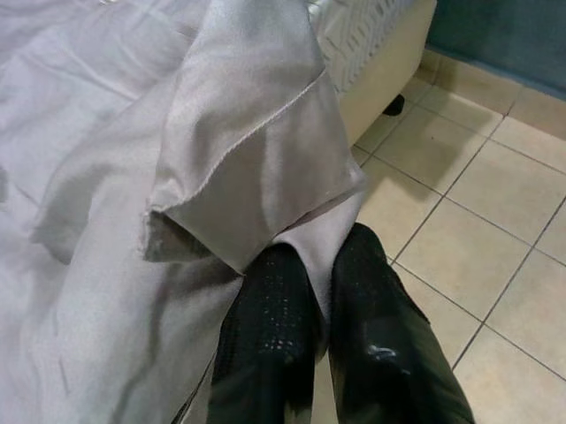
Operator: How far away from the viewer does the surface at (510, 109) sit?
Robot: 33.3 inches.
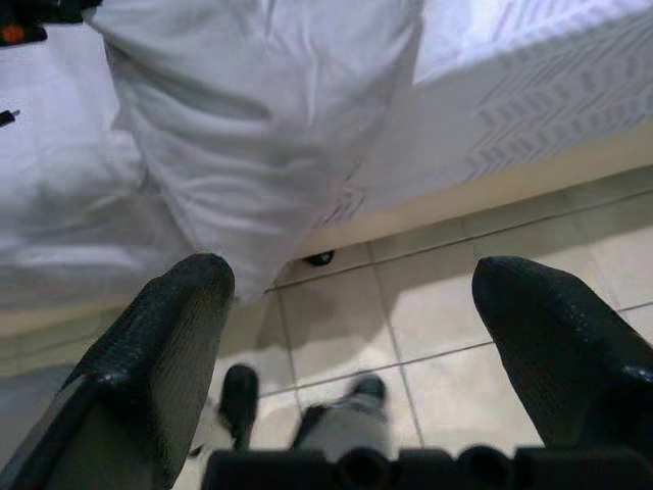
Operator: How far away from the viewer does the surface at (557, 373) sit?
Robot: 2.8 inches.
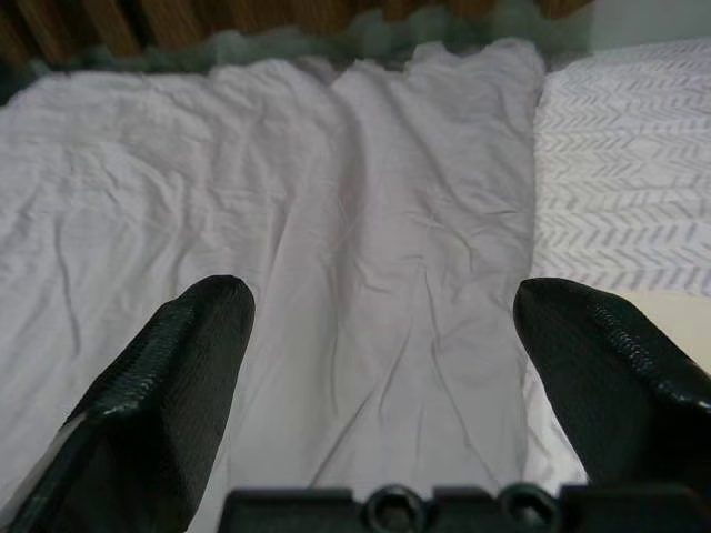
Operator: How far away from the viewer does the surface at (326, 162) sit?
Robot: 26.0 inches.
